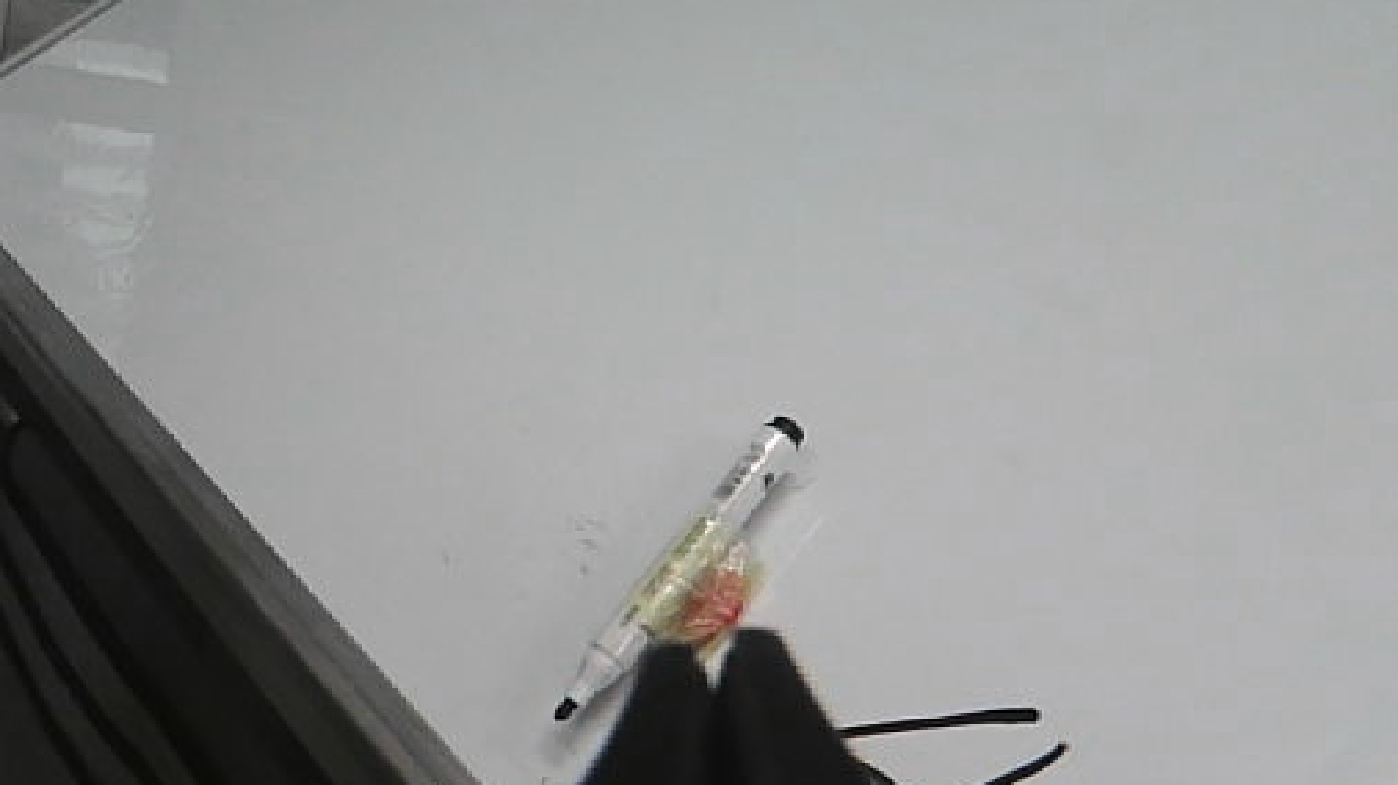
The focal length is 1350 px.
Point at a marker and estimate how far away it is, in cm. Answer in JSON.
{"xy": [647, 620], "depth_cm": 45.2}
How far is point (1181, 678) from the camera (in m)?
0.402
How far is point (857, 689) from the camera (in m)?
0.430
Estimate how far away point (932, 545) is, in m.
0.457
